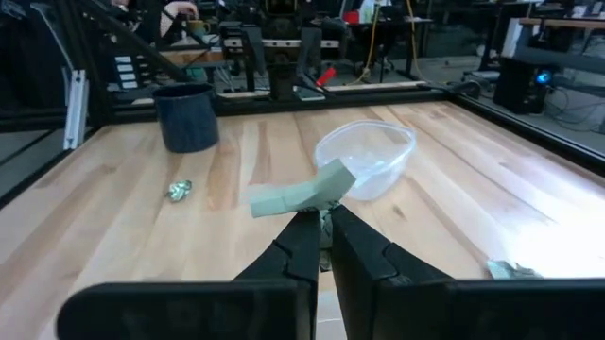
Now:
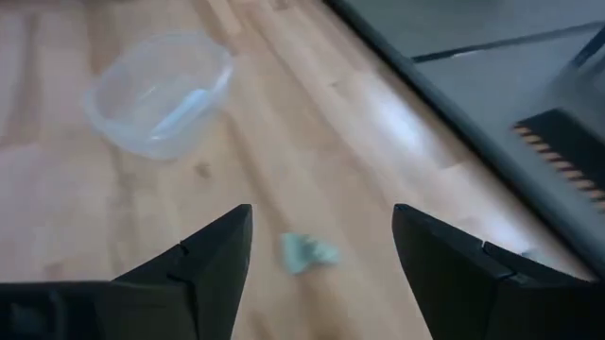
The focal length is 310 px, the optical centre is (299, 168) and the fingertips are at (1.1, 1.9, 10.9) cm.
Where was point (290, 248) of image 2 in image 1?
[499, 272]
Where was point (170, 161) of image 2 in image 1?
[369, 202]
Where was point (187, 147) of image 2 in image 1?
[381, 196]
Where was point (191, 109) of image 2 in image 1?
[382, 166]
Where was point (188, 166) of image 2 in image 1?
[384, 208]
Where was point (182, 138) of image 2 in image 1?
[376, 189]
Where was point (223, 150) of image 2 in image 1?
[411, 201]
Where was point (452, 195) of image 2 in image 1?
out of view
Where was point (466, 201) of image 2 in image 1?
out of view
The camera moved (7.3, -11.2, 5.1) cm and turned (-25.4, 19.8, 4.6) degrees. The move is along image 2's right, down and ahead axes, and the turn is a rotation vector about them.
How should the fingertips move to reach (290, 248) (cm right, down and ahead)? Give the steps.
In image 1: (499, 272)
Lens distortion: small
With the camera's turn undone = (499, 272) rotated by (25.4, -19.8, -4.6) degrees = (367, 116)
Disparity in y = 116 - 248 = -132 px
Pixels from centre = 116 - 168 = -52 px
Depth = (focal length · move down - pixels from centre · move ahead) / disparity = (310 · (-11.2) - (-52) · 5.1) / (-132) = (-3472 - (-265.2)) / (-132) = -3206.8 / (-132) = 24.3 cm
Right of the camera = (x - centre x) · depth / focal length = (290 - 299) · 24.3 / 310 = -0.7 cm
Down from the camera = (y - centre y) · depth / focal length = (248 - 168) · 24.3 / 310 = 6.3 cm
Offset = (right, down, depth) - fingertips = (-0.7, 6.3, 24.3) - (1.1, 1.9, 10.9) = (-1.8, 4.4, 13.4) cm
Between the fingers? no
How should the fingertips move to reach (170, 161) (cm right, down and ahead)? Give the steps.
In image 1: (369, 202)
Lens distortion: small
With the camera's turn undone = (369, 202) rotated by (25.4, -19.8, -4.6) degrees = (256, 58)
Disparity in y = 58 - 161 = -103 px
Pixels from centre = 58 - 168 = -110 px
Depth = (focal length · move down - pixels from centre · move ahead) / disparity = (310 · (-11.2) - (-110) · 5.1) / (-103) = (-3472 - (-561)) / (-103) = -2911 / (-103) = 28.3 cm
Right of the camera = (x - centre x) · depth / focal length = (170 - 299) · 28.3 / 310 = -11.8 cm
Down from the camera = (y - centre y) · depth / focal length = (161 - 168) · 28.3 / 310 = -0.6 cm
Offset = (right, down, depth) - fingertips = (-11.8, -0.6, 28.3) - (1.1, 1.9, 10.9) = (-12.9, -2.5, 17.4) cm
Between the fingers? no
